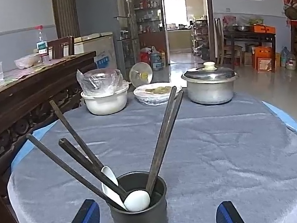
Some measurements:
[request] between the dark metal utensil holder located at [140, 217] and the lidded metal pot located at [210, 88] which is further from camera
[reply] lidded metal pot
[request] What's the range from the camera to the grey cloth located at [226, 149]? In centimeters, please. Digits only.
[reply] 53.0
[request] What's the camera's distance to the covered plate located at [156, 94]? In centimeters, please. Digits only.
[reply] 88.8
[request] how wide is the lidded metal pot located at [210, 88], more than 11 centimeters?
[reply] yep
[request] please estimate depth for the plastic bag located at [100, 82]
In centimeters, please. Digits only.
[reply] 75.7
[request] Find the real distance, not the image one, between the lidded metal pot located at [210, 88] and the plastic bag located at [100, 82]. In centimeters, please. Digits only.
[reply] 38.2
